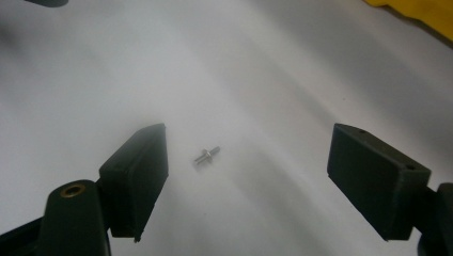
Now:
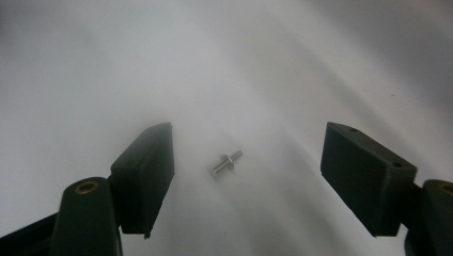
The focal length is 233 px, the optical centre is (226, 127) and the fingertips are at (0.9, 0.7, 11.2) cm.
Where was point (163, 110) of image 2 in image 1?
[155, 113]
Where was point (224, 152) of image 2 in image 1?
[204, 147]
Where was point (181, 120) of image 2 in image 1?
[169, 121]
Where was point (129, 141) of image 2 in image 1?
[121, 143]
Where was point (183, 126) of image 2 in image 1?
[171, 126]
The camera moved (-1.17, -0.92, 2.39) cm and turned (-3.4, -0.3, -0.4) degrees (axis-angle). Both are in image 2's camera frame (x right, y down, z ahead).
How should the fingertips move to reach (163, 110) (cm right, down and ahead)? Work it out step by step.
In image 1: (155, 113)
Lens distortion: small, but the parallax is too slight for a reliable depth
Estimated depth ~ 13.5 cm
Right of the camera = (x - centre x) * depth / focal length = (163 - 226) * 13.5 / 233 = -3.7 cm
Down from the camera = (y - centre y) * depth / focal length = (110 - 127) * 13.5 / 233 = -1.0 cm
Offset = (right, down, depth) - fingertips = (-3.7, -1.0, 13.5) - (0.9, 0.7, 11.2) = (-4.6, -1.7, 2.3) cm
Between the fingers? no
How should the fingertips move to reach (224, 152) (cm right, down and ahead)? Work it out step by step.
In image 1: (204, 147)
Lens distortion: small
Without the rotation = (204, 147) rotated by (3.4, 0.3, 0.4) degrees = (205, 133)
Parallax in x = 205 - 224 = -19 px
Pixels from centre = 205 - 226 = -21 px
Depth = (focal length * move right - pixels from centre * move ahead) / parallax = (233 * (-1.17) - (-21) * 2.39) / (-19) = (-272.61 - (-50.19)) / (-19) = -222.42 / (-19) = 11.7 cm
Right of the camera = (x - centre x) * depth / focal length = (224 - 226) * 11.7 / 233 = -0.1 cm
Down from the camera = (y - centre y) * depth / focal length = (152 - 127) * 11.7 / 233 = 1.3 cm
Offset = (right, down, depth) - fingertips = (-0.1, 1.3, 11.7) - (0.9, 0.7, 11.2) = (-1.0, 0.6, 0.5) cm
Between the fingers? yes
